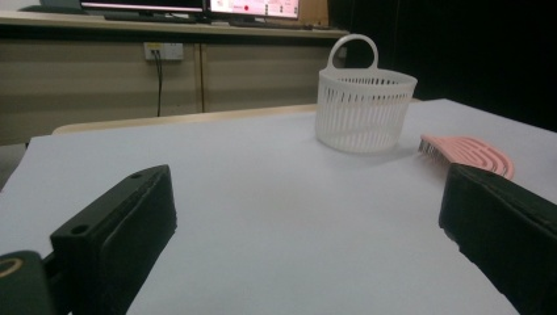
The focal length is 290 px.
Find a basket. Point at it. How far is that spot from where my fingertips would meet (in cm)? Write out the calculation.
Where the fingertips would meet: pixel (303, 176), depth ≈ 11.4 cm
Basket: pixel (363, 109), depth ≈ 35.4 cm
Ahead = object depth − fingertip depth = 35.4 − 11.4 = 24.0 cm
Right of the fingertips ≈ 9.5 cm
Down from the fingertips ≈ -6.7 cm
Total distance = √(ahead² + right² + down²) = √(24.0² + 9.5² + (-6.7)²) = 26.7 cm
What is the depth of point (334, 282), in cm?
19.9
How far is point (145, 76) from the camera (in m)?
1.338
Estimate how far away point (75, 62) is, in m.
1.198
